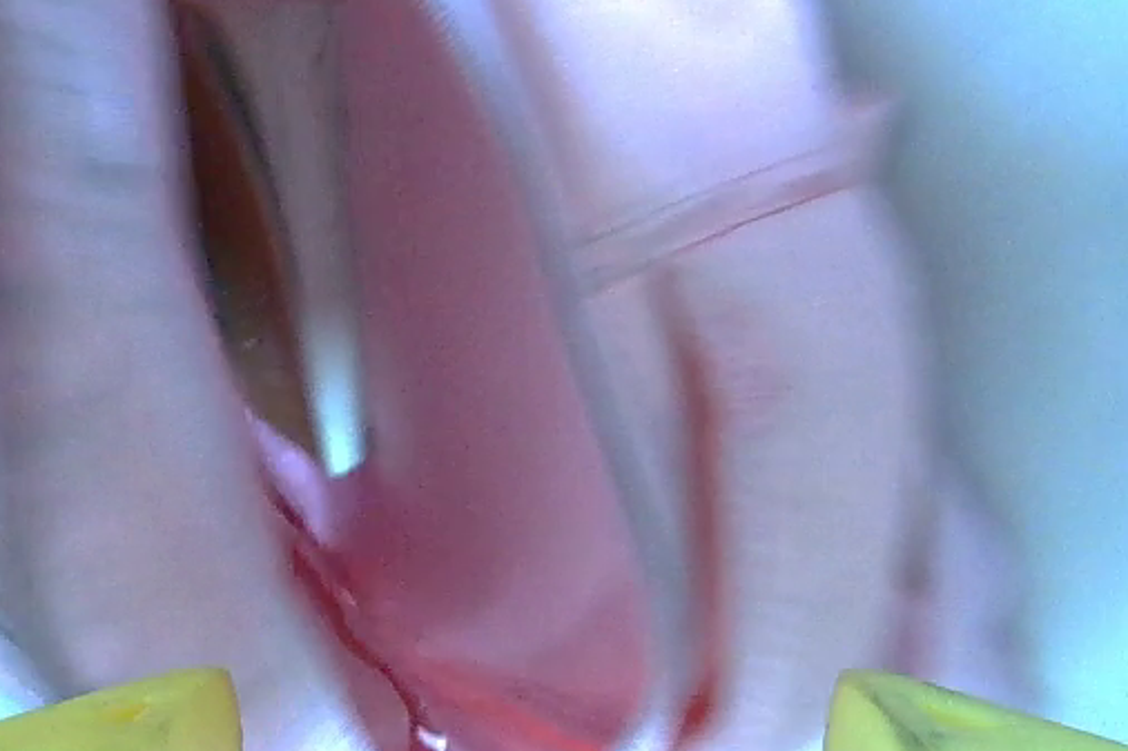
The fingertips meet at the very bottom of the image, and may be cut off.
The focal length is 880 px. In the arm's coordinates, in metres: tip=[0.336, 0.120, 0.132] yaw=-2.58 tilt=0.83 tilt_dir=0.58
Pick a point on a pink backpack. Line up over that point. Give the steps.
Pink backpack: at (542, 56)
Spot straight below the gripper: (995, 387)
Gap right in the image: about -0.069 m
Gap up in the image: about 0.056 m
Image right, in the arm's axes = (cos(yaw), sin(yaw)) = (cos(-2.58), sin(-2.58)) = (-0.846, -0.533)
Image up, in the arm's axes = (-sin(yaw), cos(yaw)) = (0.533, -0.846)
Move = gap right * image right + gap up * image up = -0.069 * (-0.846, -0.533) + 0.056 * (0.533, -0.846) = (0.088, -0.011) m
New position = tip + move = (0.336, 0.120) + (0.088, -0.011) = (0.424, 0.109) m
Distance to move = sqrt(0.088^2 + (-0.011)^2) = 0.089 m
Lined up already (within 0.02 m)? 0.089 >= 0.02, so no
